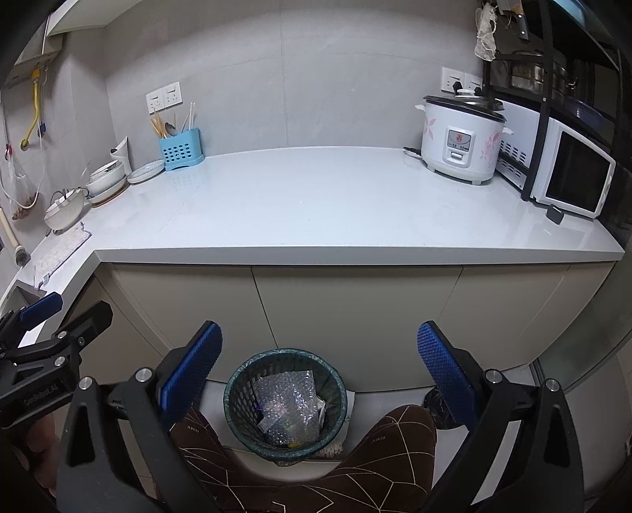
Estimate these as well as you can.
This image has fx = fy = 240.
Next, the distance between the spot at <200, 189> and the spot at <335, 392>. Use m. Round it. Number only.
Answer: 0.61
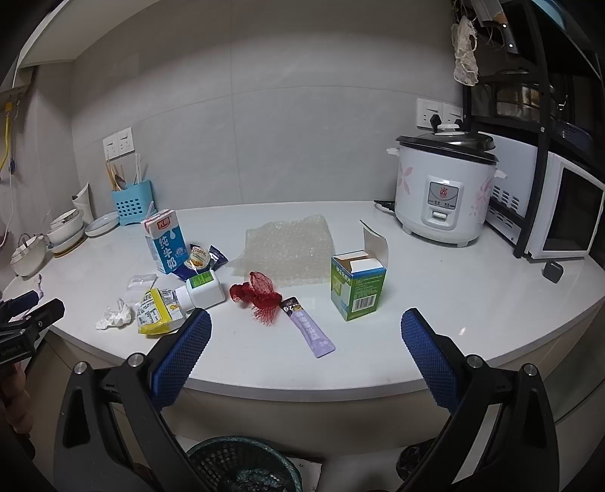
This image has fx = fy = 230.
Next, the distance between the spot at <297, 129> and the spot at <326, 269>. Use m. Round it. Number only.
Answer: 0.40
